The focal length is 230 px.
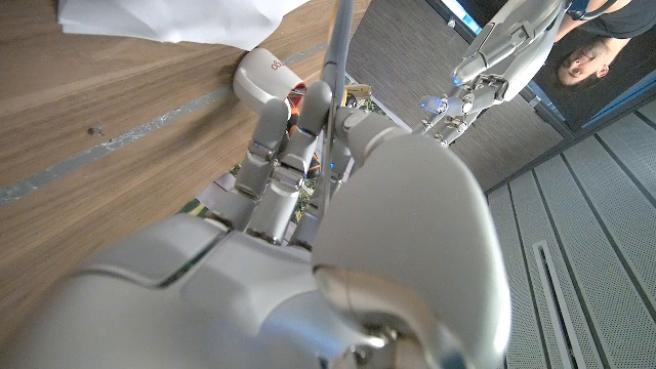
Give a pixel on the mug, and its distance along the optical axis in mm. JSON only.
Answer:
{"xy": [261, 75], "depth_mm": 355}

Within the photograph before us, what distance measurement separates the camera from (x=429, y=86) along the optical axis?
5.993 feet

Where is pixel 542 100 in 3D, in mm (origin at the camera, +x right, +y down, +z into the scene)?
(1508, -605, 1635)

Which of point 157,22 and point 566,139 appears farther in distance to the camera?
point 566,139

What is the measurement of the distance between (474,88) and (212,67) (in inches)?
13.63

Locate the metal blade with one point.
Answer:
(338, 41)

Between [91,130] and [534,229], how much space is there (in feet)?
6.861

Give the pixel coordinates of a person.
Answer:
(589,51)

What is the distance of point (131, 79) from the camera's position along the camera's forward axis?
0.751 feet

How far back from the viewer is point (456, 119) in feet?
0.956

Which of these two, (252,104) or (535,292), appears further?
(535,292)

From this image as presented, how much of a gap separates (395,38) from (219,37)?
6.012 ft

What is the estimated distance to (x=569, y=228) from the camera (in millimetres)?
1356

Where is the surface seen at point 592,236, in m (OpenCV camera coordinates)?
(1.410, 0.220, 1.234)

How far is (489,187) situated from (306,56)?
7.095ft

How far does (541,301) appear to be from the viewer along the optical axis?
4.073 feet

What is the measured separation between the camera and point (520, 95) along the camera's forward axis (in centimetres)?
167.1

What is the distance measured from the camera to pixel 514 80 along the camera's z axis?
26.2 cm

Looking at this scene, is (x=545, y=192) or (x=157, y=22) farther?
(x=545, y=192)

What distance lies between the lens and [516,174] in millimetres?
1951
